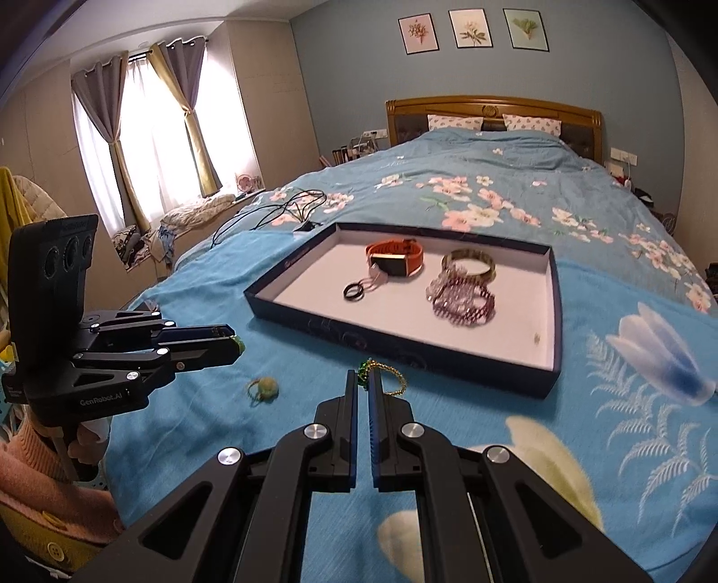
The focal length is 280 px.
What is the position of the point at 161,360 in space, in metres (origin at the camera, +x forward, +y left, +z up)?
(0.122, 0.110, -0.028)

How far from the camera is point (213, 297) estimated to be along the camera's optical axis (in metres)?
0.343

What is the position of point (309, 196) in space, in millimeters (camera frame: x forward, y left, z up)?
(1057, 208, 470)

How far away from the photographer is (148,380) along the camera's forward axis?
110 millimetres

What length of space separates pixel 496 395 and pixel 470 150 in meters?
1.469

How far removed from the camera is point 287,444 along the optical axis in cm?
7.3

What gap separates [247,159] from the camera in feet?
7.116

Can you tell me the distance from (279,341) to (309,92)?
309.5 cm

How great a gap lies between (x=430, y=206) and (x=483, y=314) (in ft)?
1.382

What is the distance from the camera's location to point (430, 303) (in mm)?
262

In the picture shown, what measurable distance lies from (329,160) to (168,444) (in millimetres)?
3083

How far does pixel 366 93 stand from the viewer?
6.522 feet

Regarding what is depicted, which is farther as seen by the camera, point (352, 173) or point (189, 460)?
point (352, 173)

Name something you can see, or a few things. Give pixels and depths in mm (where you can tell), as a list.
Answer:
- green bead (389, 380)
- dark blue tray (403, 354): 203 mm

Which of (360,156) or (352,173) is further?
(360,156)

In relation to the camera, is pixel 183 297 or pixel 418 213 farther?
pixel 418 213

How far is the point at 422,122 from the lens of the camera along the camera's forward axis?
182.1cm

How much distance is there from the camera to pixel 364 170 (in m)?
1.172
